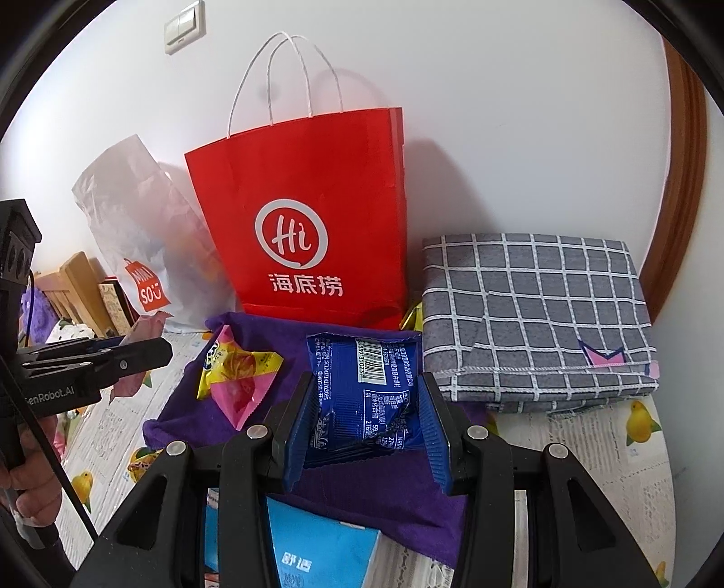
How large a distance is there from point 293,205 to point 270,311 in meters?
0.162

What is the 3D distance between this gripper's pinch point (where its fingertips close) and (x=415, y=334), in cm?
19.2

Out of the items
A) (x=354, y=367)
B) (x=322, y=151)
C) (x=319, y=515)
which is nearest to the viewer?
(x=354, y=367)

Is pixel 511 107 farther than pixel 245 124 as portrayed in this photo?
No

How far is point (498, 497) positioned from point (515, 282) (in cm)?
31.5

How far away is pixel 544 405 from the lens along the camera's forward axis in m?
0.236

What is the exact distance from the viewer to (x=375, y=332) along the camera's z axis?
32.0 cm

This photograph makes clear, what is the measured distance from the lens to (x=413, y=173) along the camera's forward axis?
1.083 ft

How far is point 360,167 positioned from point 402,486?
0.926 feet

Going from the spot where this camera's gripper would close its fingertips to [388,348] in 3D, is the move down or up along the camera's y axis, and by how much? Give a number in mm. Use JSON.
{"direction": "up", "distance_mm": 18}

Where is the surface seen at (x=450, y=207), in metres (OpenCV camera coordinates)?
(0.111, -0.137, 0.350)

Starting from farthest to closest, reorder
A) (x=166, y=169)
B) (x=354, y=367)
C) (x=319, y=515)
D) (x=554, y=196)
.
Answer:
1. (x=166, y=169)
2. (x=554, y=196)
3. (x=319, y=515)
4. (x=354, y=367)

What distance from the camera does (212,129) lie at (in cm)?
31.2

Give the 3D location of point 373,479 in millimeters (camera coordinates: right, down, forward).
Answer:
(5, 157, 220)

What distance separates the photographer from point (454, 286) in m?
0.315

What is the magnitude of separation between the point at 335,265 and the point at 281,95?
0.829 ft

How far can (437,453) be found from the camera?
0.252ft

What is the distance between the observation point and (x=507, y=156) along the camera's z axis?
28.8cm

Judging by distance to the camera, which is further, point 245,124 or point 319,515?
point 245,124

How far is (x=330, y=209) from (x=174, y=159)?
0.360 metres

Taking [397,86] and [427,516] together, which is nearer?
[427,516]

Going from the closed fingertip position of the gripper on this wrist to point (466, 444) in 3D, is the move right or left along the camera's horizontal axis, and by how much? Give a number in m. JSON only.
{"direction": "right", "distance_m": 0.028}

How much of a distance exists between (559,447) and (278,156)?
27.4 centimetres

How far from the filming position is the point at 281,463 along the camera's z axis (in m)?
0.066

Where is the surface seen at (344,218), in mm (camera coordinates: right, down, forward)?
(-22, -83, 249)

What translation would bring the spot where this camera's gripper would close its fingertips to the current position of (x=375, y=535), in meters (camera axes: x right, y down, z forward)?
(0.004, 0.119, 0.015)

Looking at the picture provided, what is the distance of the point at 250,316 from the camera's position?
36.0cm
